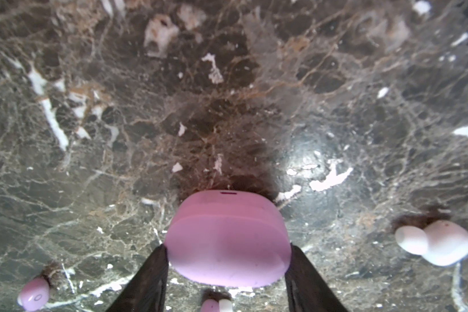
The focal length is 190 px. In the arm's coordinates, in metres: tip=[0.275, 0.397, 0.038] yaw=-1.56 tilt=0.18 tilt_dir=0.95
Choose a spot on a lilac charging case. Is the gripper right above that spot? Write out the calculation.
Lilac charging case: pixel (227, 242)
Where the gripper would land: (222, 257)
Offset right in the picture ≈ 0.003 m
Offset up in the picture ≈ 0.018 m
Picture right, in the arm's axes = (cos(yaw), sin(yaw)) = (cos(-1.56), sin(-1.56)) = (0.011, -1.000)
Picture up, in the arm's axes = (-sin(yaw), cos(yaw)) = (1.000, 0.011)
Move = offset right · picture right + offset up · picture up = 0.003 · (0.011, -1.000) + 0.018 · (1.000, 0.011) = (0.018, -0.003) m
Goal = tip + move = (0.275, 0.397) + (0.018, -0.003) = (0.293, 0.394) m
Length of the move = √(0.018² + (-0.003)²) = 0.018 m
Lined up (within 0.02 m)? 0.018 < 0.02, so yes
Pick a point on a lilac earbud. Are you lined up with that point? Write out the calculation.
Lilac earbud: pixel (32, 299)
Where the gripper would land: (222, 257)
Offset right in the picture ≈ -0.140 m
Offset up in the picture ≈ -0.063 m
Picture right, in the arm's axes = (cos(yaw), sin(yaw)) = (cos(-1.56), sin(-1.56)) = (0.011, -1.000)
Picture up, in the arm's axes = (-sin(yaw), cos(yaw)) = (1.000, 0.011)
Move = offset right · picture right + offset up · picture up = -0.140 · (0.011, -1.000) + (-0.063) · (1.000, 0.011) = (-0.065, 0.139) m
Goal = tip + move = (0.275, 0.397) + (-0.065, 0.139) = (0.210, 0.536) m
Length of the move = √((-0.065)² + 0.139²) = 0.153 m
Lined up (within 0.02 m)? 0.153 ≥ 0.02, so no
